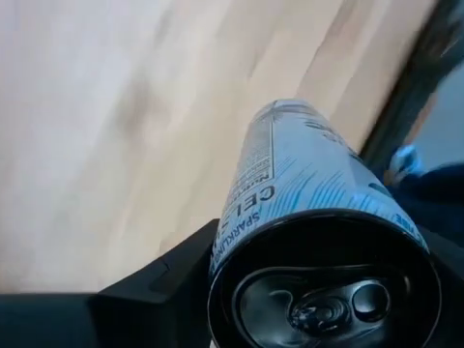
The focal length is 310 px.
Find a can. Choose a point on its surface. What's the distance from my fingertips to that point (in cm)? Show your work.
Where the fingertips would meet: pixel (299, 232), depth: about 11.0 cm
Can: pixel (324, 279), depth: about 7.3 cm
Forward = object depth - fingertip depth = 7.3 - 11.0 = -3.7 cm
Right of the fingertips: about 0.3 cm
Down from the fingertips: about 0.5 cm
Total distance = sqrt(forward^2 + right^2 + down^2) = sqrt((-3.7)^2 + 0.3^2 + 0.5^2) = 3.7 cm
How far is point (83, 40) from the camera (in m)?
0.261
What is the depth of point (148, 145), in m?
0.287
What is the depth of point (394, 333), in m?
0.074
